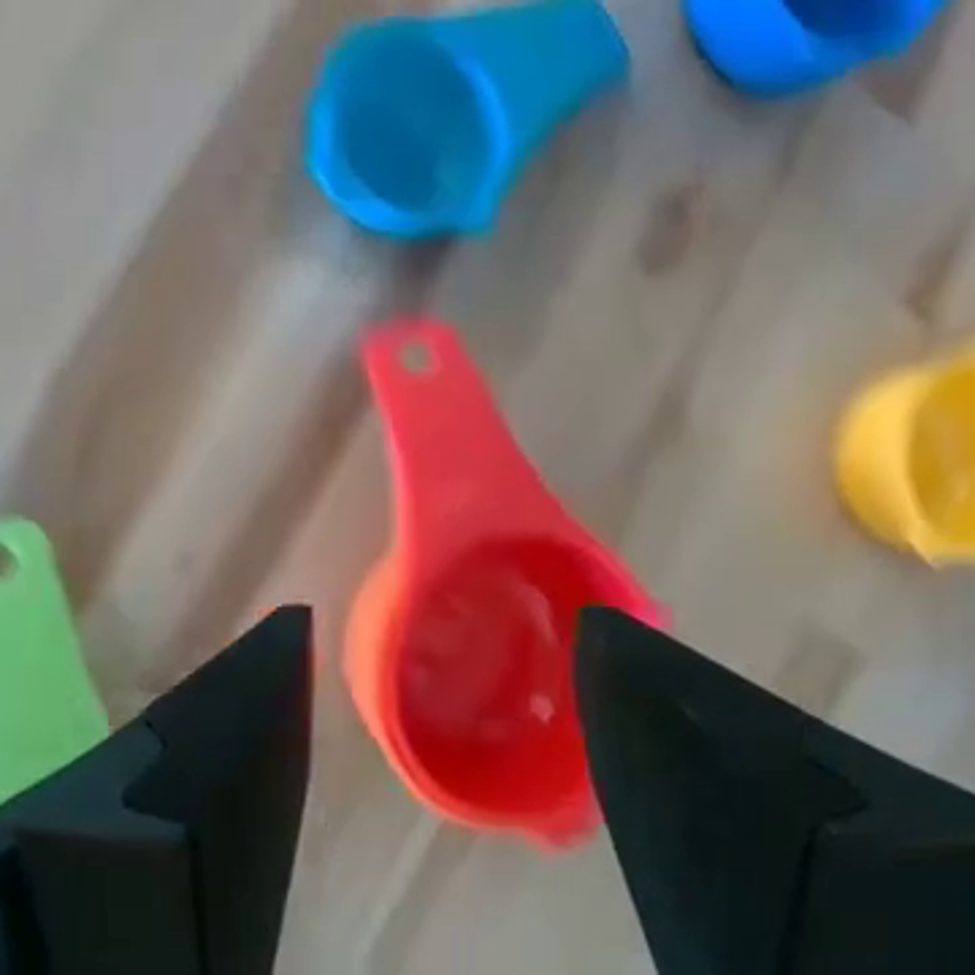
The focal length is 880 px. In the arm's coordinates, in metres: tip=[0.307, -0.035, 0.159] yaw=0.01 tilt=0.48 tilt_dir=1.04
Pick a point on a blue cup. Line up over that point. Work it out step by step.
Blue cup: pixel (450, 93)
Where the gripper would land: (266, 589)
Offset right in the picture ≈ 0.054 m
Offset up in the picture ≈ 0.153 m
Picture right, in the arm's axes = (cos(yaw), sin(yaw)) = (cos(0.01), sin(0.01)) = (1.000, 0.010)
Picture up, in the arm's axes = (-sin(yaw), cos(yaw)) = (-0.010, 1.000)
Move = offset right × picture right + offset up × picture up = 0.054 × (1.000, 0.010) + 0.153 × (-0.010, 1.000) = (0.052, 0.154) m
Target = tip + move = (0.307, -0.035) + (0.052, 0.154) = (0.359, 0.119) m
Distance to move = √(0.052² + 0.154²) = 0.163 m
Lined up to begin with (within 0.02 m)? 0.163 ≥ 0.02, so no
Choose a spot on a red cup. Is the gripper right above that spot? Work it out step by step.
Red cup: pixel (491, 570)
Where the gripper would land: (266, 589)
Offset right in the picture ≈ 0.061 m
Offset up in the picture ≈ 0.006 m
Picture right, in the arm's axes = (cos(yaw), sin(yaw)) = (cos(0.01), sin(0.01)) = (1.000, 0.010)
Picture up, in the arm's axes = (-sin(yaw), cos(yaw)) = (-0.010, 1.000)
Move = offset right × picture right + offset up × picture up = 0.061 × (1.000, 0.010) + 0.006 × (-0.010, 1.000) = (0.061, 0.007) m
Target = tip + move = (0.307, -0.035) + (0.061, 0.007) = (0.368, -0.028) m
Distance to move = √(0.061² + 0.007²) = 0.061 m
Lined up (within 0.02 m)? 0.061 ≥ 0.02, so no
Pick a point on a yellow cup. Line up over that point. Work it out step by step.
Yellow cup: pixel (954, 431)
Where the gripper would land: (266, 589)
Offset right in the picture ≈ 0.261 m
Offset up in the picture ≈ 0.055 m
Picture right, in the arm's axes = (cos(yaw), sin(yaw)) = (cos(0.01), sin(0.01)) = (1.000, 0.010)
Picture up, in the arm's axes = (-sin(yaw), cos(yaw)) = (-0.010, 1.000)
Move = offset right × picture right + offset up × picture up = 0.261 × (1.000, 0.010) + 0.055 × (-0.010, 1.000) = (0.260, 0.058) m
Target = tip + move = (0.307, -0.035) + (0.260, 0.058) = (0.567, 0.023) m
Distance to move = √(0.260² + 0.058²) = 0.266 m
Lined up to begin with (within 0.02 m)? 0.266 ≥ 0.02, so no
